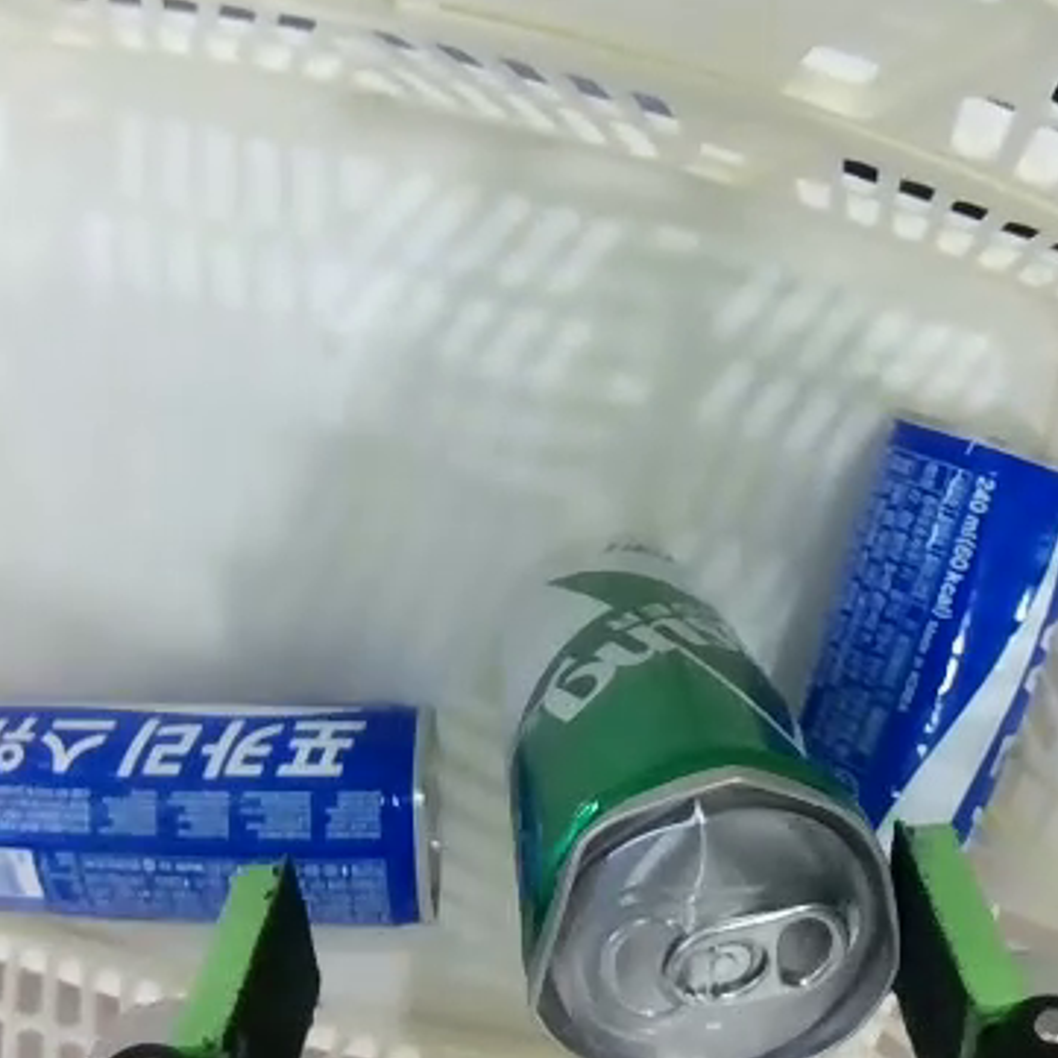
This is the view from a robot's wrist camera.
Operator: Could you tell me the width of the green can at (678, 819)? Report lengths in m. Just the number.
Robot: 0.046
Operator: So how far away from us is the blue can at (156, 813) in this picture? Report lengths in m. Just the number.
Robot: 0.216
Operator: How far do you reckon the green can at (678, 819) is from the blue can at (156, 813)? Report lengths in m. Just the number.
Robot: 0.135
